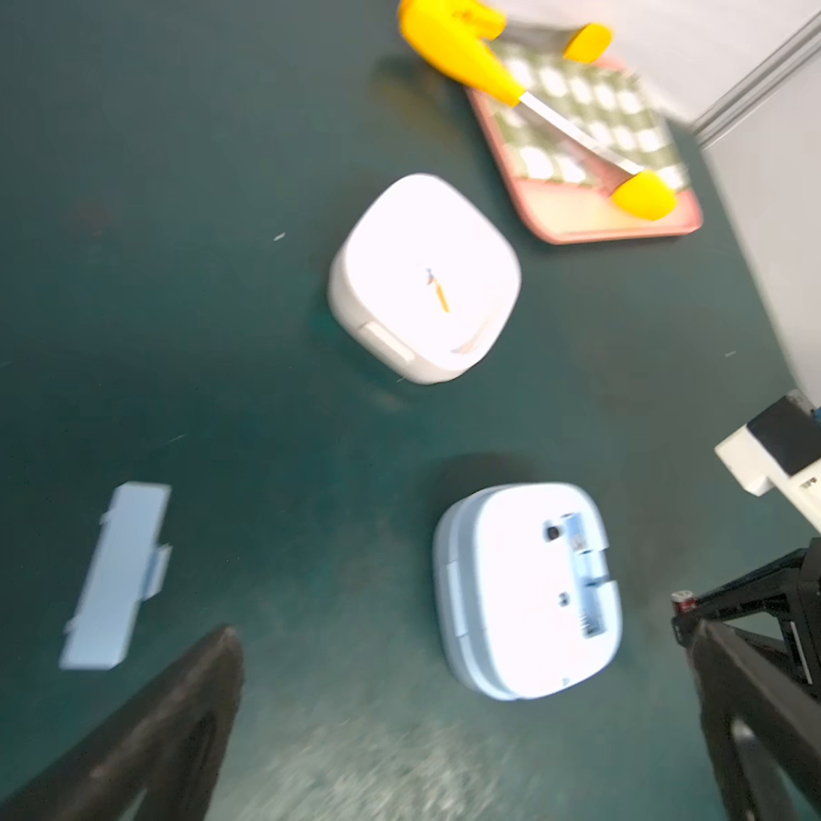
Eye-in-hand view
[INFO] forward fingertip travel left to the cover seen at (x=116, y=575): 5.5 cm
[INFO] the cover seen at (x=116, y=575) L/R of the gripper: left
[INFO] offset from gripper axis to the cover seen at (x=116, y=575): 12.3 cm to the left, 3.6 cm down
